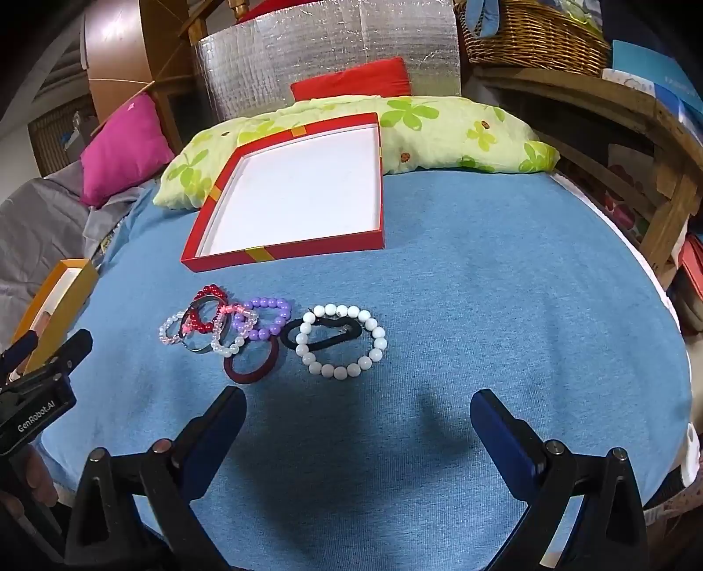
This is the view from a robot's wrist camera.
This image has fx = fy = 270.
Question: Answer this for the image: the point at [505, 427] closer to the camera than the point at [212, 341]?
[A] No
[B] Yes
Answer: B

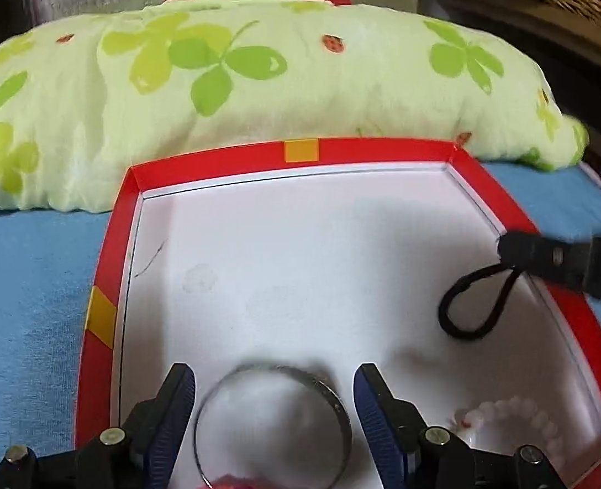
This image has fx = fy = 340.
Question: Answer this for the image: the point at [296, 202] closer to the camera than the point at [394, 315]?
[A] No
[B] Yes
Answer: A

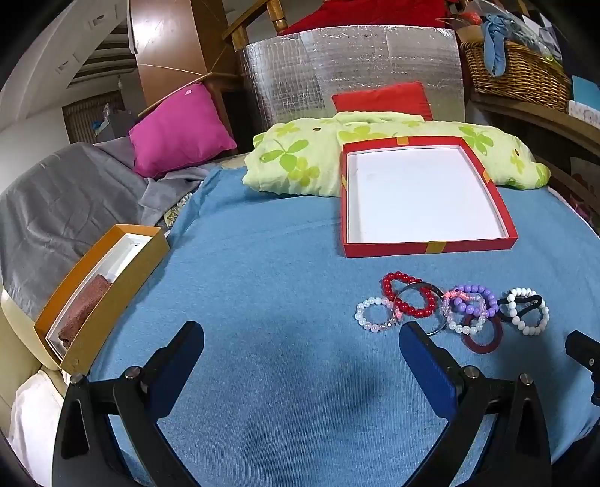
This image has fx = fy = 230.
Question: Answer this for the image: the point at [436, 190] closer to the camera than the point at [333, 129]?
[A] Yes
[B] No
Answer: A

